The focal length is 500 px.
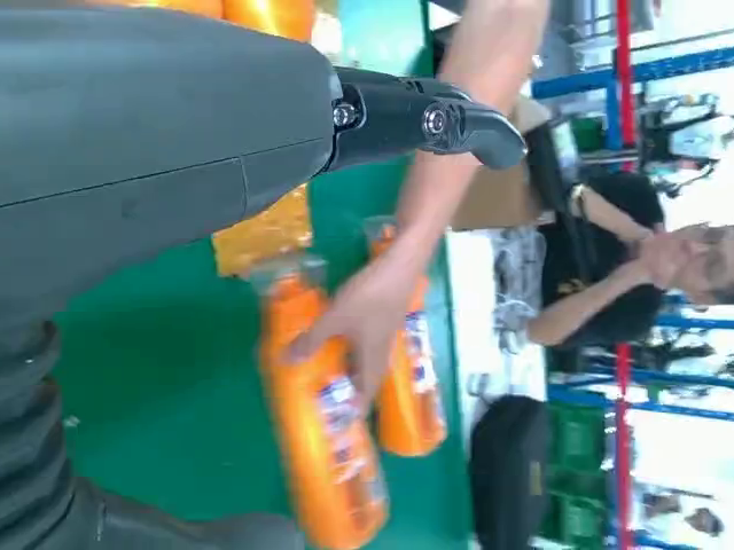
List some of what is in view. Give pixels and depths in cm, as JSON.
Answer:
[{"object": "touched bottle", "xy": [320, 423], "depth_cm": 43.8}]

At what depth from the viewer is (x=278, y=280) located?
0.424 m

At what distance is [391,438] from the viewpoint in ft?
1.889

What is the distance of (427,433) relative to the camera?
1.915ft

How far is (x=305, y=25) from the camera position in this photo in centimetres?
39.2

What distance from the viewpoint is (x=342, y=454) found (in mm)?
458

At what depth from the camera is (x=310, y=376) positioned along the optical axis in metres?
0.428
